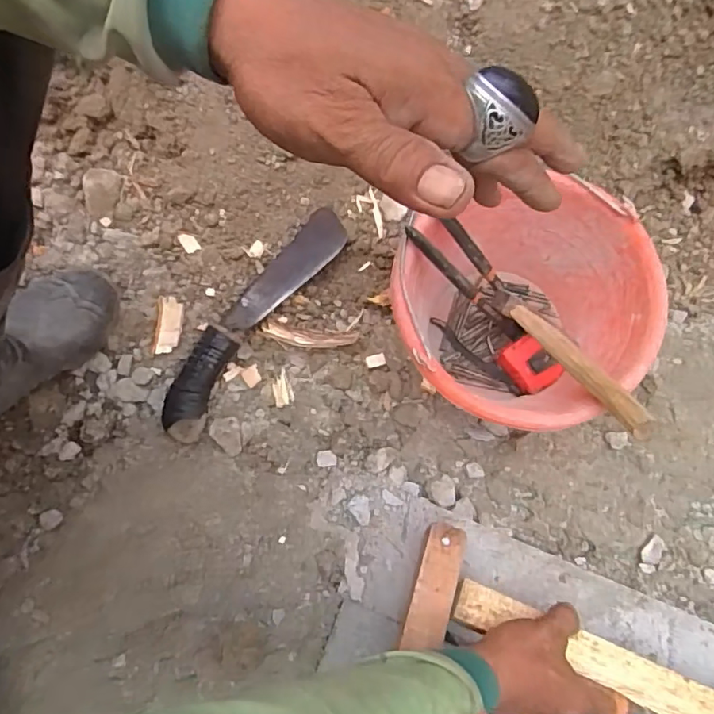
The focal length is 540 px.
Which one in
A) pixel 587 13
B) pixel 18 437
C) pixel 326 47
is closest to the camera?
pixel 326 47

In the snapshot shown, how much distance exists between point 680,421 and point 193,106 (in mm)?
684

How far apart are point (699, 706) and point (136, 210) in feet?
2.546

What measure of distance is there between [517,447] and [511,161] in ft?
1.363

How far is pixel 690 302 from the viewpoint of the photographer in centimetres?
67.8

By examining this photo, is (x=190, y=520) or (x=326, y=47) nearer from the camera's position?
(x=326, y=47)

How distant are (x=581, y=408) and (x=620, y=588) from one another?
21.6cm

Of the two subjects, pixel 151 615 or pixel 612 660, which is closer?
pixel 612 660

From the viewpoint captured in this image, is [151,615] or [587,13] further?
[587,13]

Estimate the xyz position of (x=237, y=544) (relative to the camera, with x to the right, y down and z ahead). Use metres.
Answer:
(-0.123, 0.194, 0.555)

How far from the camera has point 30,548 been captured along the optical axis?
0.549 meters

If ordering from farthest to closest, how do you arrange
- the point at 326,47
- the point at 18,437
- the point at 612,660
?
the point at 18,437 → the point at 612,660 → the point at 326,47

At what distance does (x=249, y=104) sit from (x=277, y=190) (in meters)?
0.475

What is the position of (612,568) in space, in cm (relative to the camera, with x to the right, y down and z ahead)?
(26.7, 22.0, 56.0)

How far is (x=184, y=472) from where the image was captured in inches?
23.08

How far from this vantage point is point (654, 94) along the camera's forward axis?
677mm

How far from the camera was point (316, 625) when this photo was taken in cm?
51.3

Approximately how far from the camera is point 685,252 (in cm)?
70.6

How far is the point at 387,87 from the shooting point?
0.683ft

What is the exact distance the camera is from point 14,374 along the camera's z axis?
53.8cm

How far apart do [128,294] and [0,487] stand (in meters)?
0.251

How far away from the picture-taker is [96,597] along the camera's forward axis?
1.754 feet

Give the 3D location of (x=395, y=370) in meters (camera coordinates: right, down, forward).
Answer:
(0.045, 0.015, 0.632)
